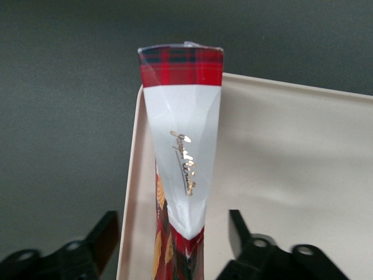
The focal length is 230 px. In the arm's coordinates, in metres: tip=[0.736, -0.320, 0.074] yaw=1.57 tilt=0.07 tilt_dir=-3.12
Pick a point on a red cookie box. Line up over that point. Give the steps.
Red cookie box: pixel (182, 149)
Spot straight below the gripper: (171, 215)
Error right in the picture ≈ 0.010 m
Error up in the picture ≈ 0.055 m
Picture right, in the arm's axes = (cos(yaw), sin(yaw)) = (cos(1.57), sin(1.57)) = (0.001, 1.000)
Picture up, in the arm's axes = (-sin(yaw), cos(yaw)) = (-1.000, 0.001)
Move = error right × picture right + error up × picture up = 0.010 × (0.001, 1.000) + 0.055 × (-1.000, 0.001) = (-0.055, 0.010) m
New position = tip + move = (0.736, -0.320) + (-0.055, 0.010) = (0.681, -0.310) m
Distance to move = √((-0.055)² + 0.010²) = 0.056 m
Already lined up (within 0.02 m)? 0.056 ≥ 0.02, so no
